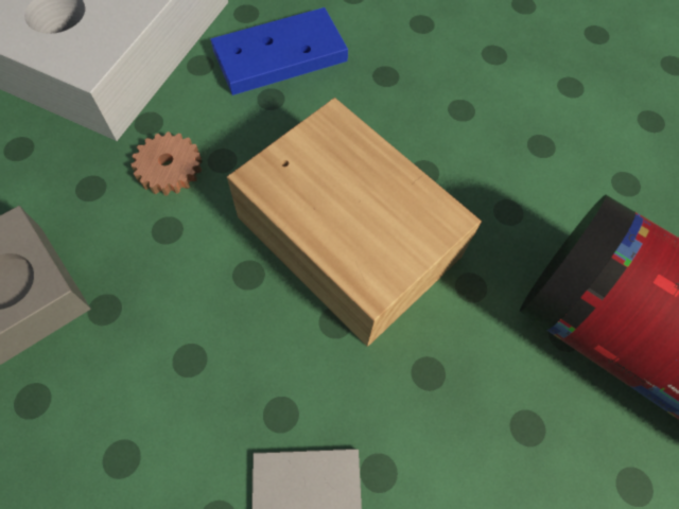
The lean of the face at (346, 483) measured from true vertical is 90 deg.
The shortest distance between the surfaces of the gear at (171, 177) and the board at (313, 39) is 1.7 inches.
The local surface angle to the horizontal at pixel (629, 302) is 37 deg.
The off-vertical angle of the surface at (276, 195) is 90 deg.
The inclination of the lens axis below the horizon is 65 deg.
